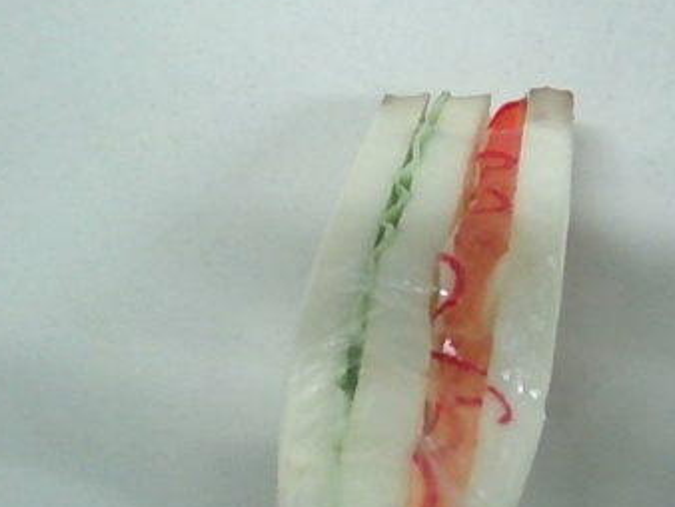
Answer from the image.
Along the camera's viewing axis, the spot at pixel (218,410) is 10 inches out.
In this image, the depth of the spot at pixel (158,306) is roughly 10 inches.
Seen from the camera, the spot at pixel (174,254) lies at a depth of 10 inches.
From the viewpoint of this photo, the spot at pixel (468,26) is 8 inches away.
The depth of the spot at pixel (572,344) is 9 inches.
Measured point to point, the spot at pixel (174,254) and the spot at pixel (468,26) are 4 inches apart.
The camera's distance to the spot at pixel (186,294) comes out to 10 inches.
